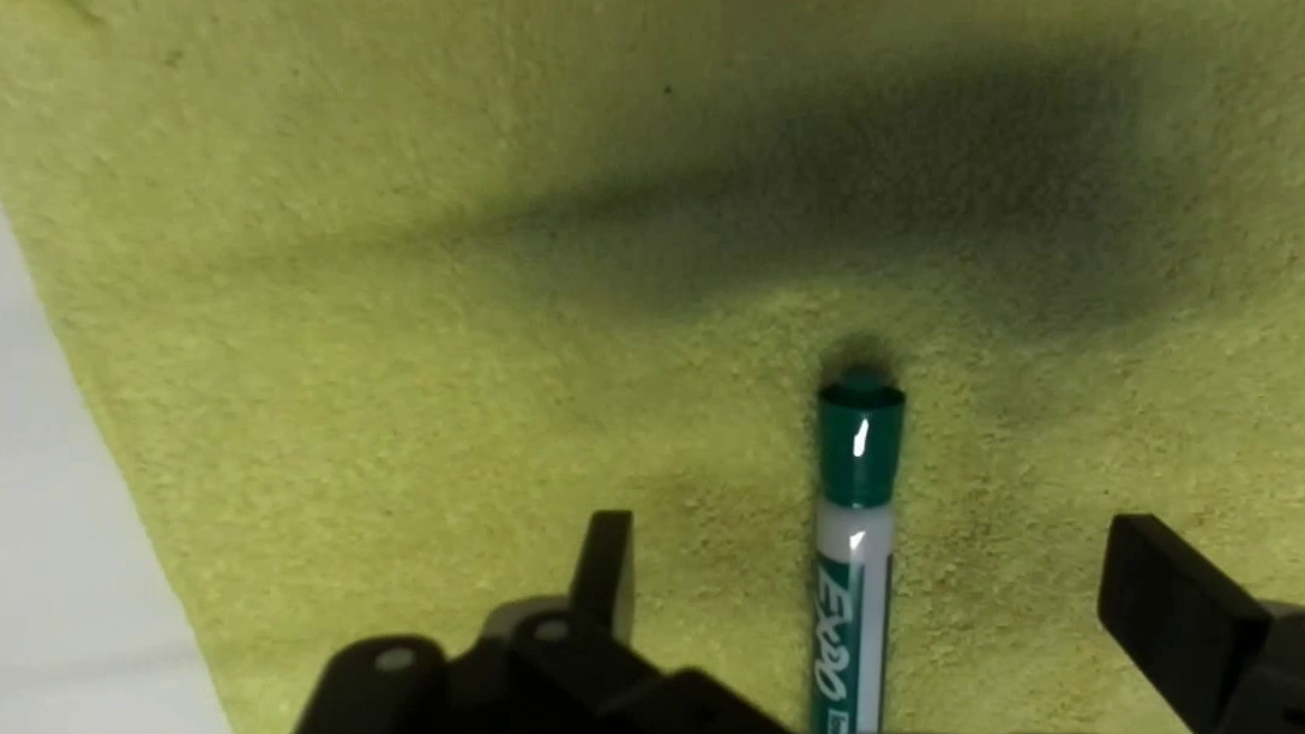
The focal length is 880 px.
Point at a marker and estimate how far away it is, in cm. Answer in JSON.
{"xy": [859, 401], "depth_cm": 18.4}
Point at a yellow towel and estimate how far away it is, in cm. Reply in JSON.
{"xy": [469, 236], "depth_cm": 17.7}
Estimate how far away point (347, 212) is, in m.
0.175
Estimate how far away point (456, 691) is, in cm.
11.0
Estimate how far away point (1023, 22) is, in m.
0.164
